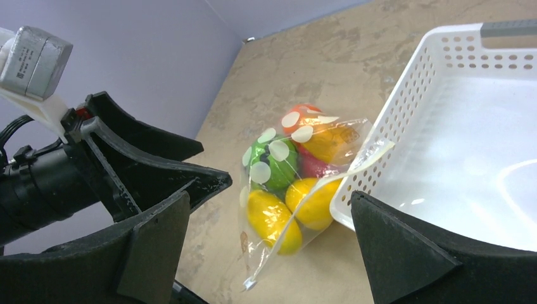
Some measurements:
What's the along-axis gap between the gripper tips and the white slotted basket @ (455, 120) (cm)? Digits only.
21.3
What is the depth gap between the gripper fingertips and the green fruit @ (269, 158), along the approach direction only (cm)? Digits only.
16.7
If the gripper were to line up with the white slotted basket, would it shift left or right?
right
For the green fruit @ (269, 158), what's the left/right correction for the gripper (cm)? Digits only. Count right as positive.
-0.3
